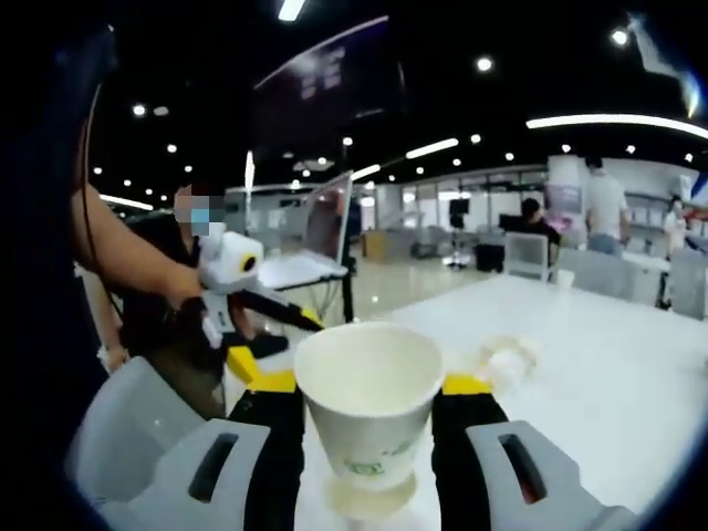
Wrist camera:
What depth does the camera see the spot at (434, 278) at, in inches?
158.3 in.
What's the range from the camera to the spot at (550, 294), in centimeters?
69.7 cm.
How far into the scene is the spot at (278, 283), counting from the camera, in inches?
20.5 in.
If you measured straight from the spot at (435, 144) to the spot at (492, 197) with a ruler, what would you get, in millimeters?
2007 mm.
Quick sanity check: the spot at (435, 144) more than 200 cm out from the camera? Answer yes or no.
Yes.
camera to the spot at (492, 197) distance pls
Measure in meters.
4.790 m.
